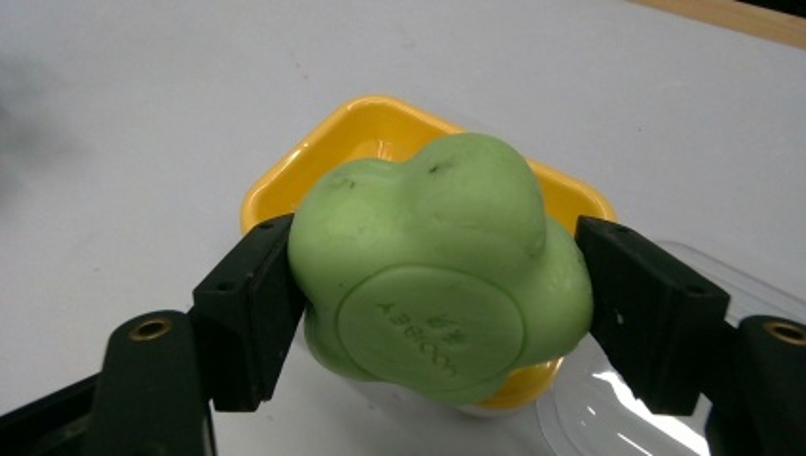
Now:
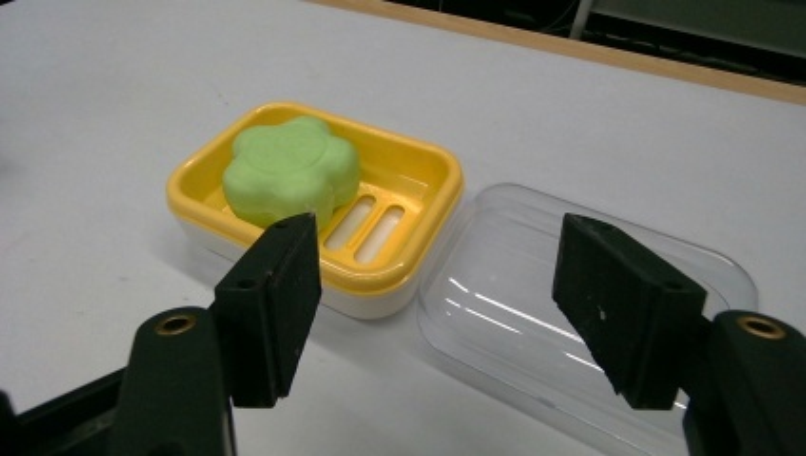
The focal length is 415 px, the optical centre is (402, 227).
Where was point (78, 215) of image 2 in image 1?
[143, 216]
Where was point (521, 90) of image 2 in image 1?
[676, 82]
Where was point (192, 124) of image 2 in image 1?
[267, 103]
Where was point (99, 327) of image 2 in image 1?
hidden
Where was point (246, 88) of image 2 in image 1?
[328, 57]
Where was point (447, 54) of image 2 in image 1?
[576, 22]
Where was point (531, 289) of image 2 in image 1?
hidden
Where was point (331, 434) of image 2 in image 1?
out of view
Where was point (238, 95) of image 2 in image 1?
[319, 67]
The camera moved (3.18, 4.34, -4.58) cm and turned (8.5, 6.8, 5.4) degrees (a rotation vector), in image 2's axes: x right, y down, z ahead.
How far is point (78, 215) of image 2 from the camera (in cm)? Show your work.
In image 1: (143, 216)
Lens distortion: small
Without the rotation = (143, 216) rotated by (-8.5, -6.8, -5.4) degrees = (68, 309)
Disparity in y = 309 − 215 = 94 px
Pixels from centre = 309 − 227 = 82 px
Depth = (focal length × move down − pixels from centre × move ahead) / disparity = (415 × 4.34 − 82 × (-4.58)) / 94 = (1801.1 − (-375.56)) / 94 = 2176.66 / 94 = 23.2 cm
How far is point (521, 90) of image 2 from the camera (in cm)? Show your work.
In image 1: (676, 82)
Lens distortion: small
Without the rotation = (676, 82) rotated by (-8.5, -6.8, -5.4) degrees = (591, 135)
Disparity in x = 591 − 521 = 70 px
Pixels from centre = 591 − 402 = 189 px
Depth = (focal length × move right − pixels from centre × move ahead) / disparity = (415 × 3.18 − 189 × (-4.58)) / 70 = (1319.7 − (-865.62)) / 70 = 2185.32 / 70 = 31.2 cm
